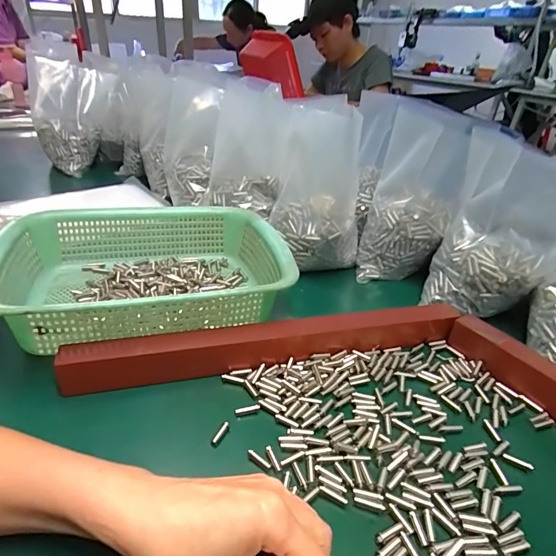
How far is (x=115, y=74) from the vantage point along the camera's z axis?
800mm

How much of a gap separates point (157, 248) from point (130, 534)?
385mm

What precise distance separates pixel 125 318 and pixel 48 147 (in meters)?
0.625

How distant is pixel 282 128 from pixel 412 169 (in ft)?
0.584

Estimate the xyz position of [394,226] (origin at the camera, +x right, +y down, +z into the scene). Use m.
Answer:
(0.154, -0.068, 0.511)

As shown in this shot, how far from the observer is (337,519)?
263 millimetres

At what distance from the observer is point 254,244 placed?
0.511m

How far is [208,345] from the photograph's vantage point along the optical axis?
0.349 metres

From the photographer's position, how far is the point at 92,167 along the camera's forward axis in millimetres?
880

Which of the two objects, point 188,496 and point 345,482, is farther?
point 345,482

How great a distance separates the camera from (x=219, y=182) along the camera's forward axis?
23.32 inches

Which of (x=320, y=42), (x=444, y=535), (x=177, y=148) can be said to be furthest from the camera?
(x=320, y=42)

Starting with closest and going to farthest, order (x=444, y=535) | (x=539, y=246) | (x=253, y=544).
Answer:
(x=253, y=544)
(x=444, y=535)
(x=539, y=246)

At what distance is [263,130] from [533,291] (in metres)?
0.382

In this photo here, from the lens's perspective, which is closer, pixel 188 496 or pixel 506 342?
pixel 188 496

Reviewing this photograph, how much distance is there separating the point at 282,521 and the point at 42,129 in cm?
90.4

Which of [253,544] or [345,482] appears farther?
[345,482]

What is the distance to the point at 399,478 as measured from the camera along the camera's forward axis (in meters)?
0.287

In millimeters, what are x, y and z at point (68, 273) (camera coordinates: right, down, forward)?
(-260, -5, 477)

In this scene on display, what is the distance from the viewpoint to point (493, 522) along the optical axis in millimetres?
265

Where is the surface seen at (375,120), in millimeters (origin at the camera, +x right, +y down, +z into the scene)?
(146, -236, 577)

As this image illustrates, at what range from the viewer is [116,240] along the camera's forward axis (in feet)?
1.646

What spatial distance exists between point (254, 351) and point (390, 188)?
31.2 centimetres
